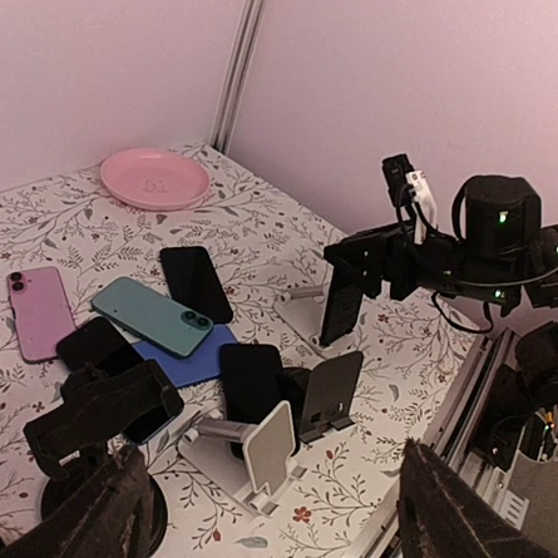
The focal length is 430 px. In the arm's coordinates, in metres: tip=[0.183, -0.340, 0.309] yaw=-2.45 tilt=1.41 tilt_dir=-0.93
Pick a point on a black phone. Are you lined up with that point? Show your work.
Black phone: at (342, 299)
Spot straight below the gripper: below the picture
Gap right in the picture: about 0.152 m
Gap up in the picture: about 0.337 m
Picture right, in the arm's axes = (cos(yaw), sin(yaw)) = (cos(-2.45), sin(-2.45)) = (-0.770, -0.638)
Picture up, in the arm's axes = (-sin(yaw), cos(yaw)) = (0.638, -0.770)
Move = gap right * picture right + gap up * picture up = 0.152 * (-0.770, -0.638) + 0.337 * (0.638, -0.770) = (0.098, -0.356) m
Goal = tip + move = (0.183, -0.340) + (0.098, -0.356) = (0.281, -0.696) m
Distance to move = sqrt(0.098^2 + (-0.356)^2) = 0.369 m
Lined up (within 0.02 m)? 0.369 >= 0.02, so no
